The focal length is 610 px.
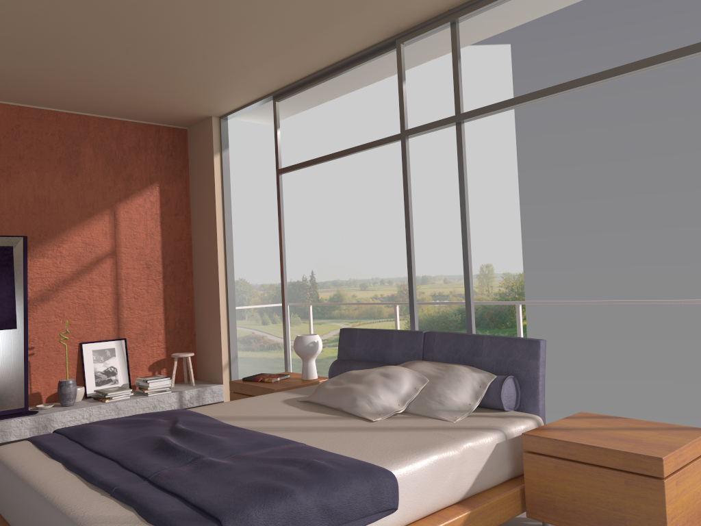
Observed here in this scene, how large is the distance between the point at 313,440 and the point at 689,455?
1607 millimetres

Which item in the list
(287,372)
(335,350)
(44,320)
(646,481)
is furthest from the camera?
(335,350)

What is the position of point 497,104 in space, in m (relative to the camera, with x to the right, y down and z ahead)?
(0.96, -1.03, 3.96)

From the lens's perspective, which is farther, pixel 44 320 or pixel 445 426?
pixel 44 320

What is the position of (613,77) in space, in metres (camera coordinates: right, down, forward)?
(1.47, -1.04, 3.40)

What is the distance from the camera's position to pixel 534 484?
277 cm

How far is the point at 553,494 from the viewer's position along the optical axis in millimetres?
2696

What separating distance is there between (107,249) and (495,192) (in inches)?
768

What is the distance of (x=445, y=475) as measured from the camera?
2586 millimetres

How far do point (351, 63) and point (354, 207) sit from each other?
18522 mm

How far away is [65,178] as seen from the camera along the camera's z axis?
6076 mm

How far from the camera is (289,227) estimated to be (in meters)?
23.5

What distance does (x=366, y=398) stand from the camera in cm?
335

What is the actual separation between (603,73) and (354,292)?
20217mm

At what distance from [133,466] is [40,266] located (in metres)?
4.10

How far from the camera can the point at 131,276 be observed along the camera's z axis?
6.47 metres

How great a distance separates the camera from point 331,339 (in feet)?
76.8

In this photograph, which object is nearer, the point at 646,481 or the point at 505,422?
the point at 646,481

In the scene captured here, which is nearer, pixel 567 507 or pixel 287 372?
pixel 567 507

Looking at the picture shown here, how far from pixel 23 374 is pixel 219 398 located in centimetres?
191

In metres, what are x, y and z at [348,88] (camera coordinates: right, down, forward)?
(-0.02, -1.68, 5.84)

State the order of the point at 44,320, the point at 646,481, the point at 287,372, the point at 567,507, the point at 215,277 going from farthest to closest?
the point at 215,277 → the point at 44,320 → the point at 287,372 → the point at 567,507 → the point at 646,481

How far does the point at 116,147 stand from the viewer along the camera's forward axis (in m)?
6.43
